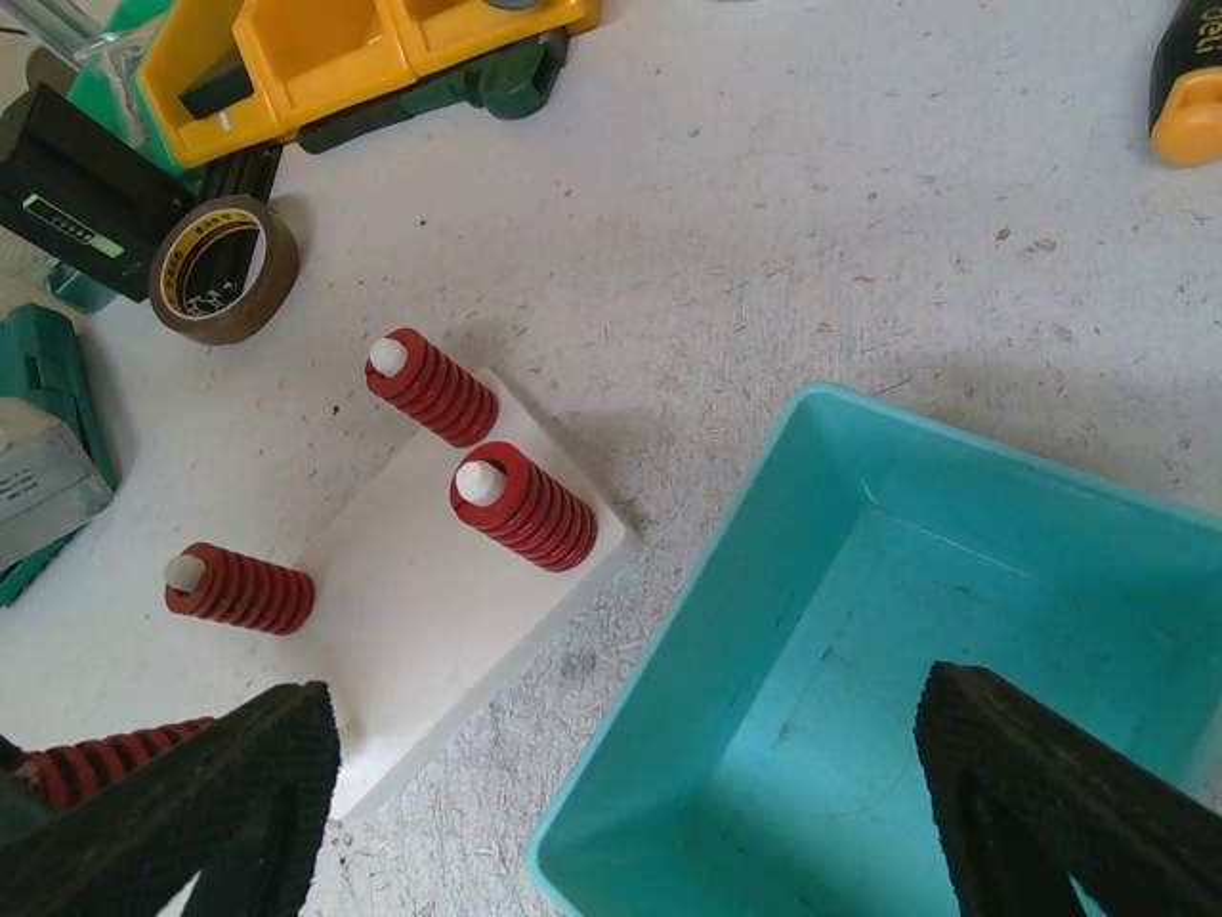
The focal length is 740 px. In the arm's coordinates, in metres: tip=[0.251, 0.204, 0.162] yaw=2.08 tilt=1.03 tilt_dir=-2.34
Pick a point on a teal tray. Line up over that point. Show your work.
Teal tray: pixel (749, 782)
Going straight down, the gripper lands at: (846, 789)
Error right in the picture ≈ -0.029 m
Error up in the picture ≈ 0.004 m
Picture right, in the arm's axes = (cos(yaw), sin(yaw)) = (cos(2.08), sin(2.08)) = (-0.487, 0.873)
Picture up, in the arm's axes = (-sin(yaw), cos(yaw)) = (-0.873, -0.487)
Move = error right × picture right + error up × picture up = -0.029 × (-0.487, 0.873) + 0.004 × (-0.873, -0.487) = (0.011, -0.027) m
New position = tip + move = (0.251, 0.204) + (0.011, -0.027) = (0.262, 0.177) m
Length of the move = √(0.011² + (-0.027)²) = 0.029 m
Lined up already (within 0.02 m)? 0.029 ≥ 0.02, so no
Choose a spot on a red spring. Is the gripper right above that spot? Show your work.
Red spring: pixel (430, 390)
Going straight down, the gripper lands at: (846, 789)
Error right in the picture ≈ -0.129 m
Error up in the picture ≈ 0.144 m
Picture right, in the arm's axes = (cos(yaw), sin(yaw)) = (cos(2.08), sin(2.08)) = (-0.487, 0.873)
Picture up, in the arm's axes = (-sin(yaw), cos(yaw)) = (-0.873, -0.487)
Move = error right × picture right + error up × picture up = -0.129 × (-0.487, 0.873) + 0.144 × (-0.873, -0.487) = (-0.063, -0.183) m
New position = tip + move = (0.251, 0.204) + (-0.063, -0.183) = (0.188, 0.021) m
Length of the move = √((-0.063)² + (-0.183)²) = 0.194 m
Lined up (within 0.02 m)? 0.194 ≥ 0.02, so no
